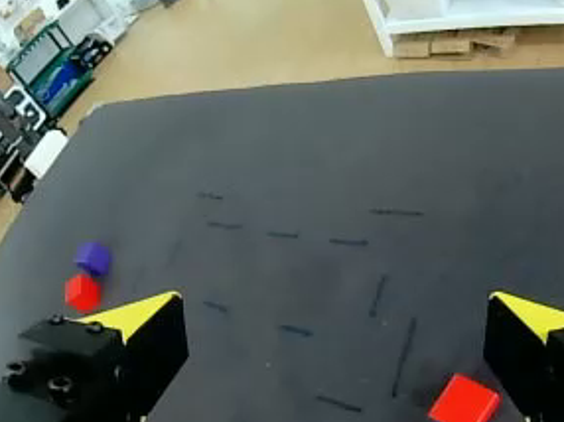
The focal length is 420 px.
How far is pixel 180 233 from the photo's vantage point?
1.519 ft

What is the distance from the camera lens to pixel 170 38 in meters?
3.177

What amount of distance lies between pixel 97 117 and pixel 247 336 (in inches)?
26.92

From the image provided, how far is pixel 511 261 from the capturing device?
26.2 centimetres

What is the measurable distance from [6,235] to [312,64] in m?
1.592

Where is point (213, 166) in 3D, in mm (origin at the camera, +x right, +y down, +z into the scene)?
(-83, -53, 504)

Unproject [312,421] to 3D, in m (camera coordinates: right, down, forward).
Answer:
(0.016, 0.151, 0.272)

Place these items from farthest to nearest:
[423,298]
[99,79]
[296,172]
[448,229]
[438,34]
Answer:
[99,79] → [438,34] → [296,172] → [448,229] → [423,298]

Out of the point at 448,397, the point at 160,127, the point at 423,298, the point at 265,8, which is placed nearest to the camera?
the point at 448,397

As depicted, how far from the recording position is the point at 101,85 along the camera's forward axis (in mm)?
3376

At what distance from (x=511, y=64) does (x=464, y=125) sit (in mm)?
1253

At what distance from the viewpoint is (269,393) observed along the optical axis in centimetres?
30.1

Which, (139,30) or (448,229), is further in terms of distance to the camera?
(139,30)

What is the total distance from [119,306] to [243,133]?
26.0 centimetres

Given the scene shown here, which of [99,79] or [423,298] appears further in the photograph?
[99,79]

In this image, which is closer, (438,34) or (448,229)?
(448,229)

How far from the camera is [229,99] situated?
1.914ft

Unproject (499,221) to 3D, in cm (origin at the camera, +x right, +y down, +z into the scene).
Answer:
(16.2, 1.2, 28.4)

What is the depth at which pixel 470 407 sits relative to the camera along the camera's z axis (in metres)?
0.201

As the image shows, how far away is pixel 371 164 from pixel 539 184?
6.14 inches

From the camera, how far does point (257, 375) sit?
0.315 m

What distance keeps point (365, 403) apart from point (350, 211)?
0.168 meters

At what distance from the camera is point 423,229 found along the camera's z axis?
0.316 meters
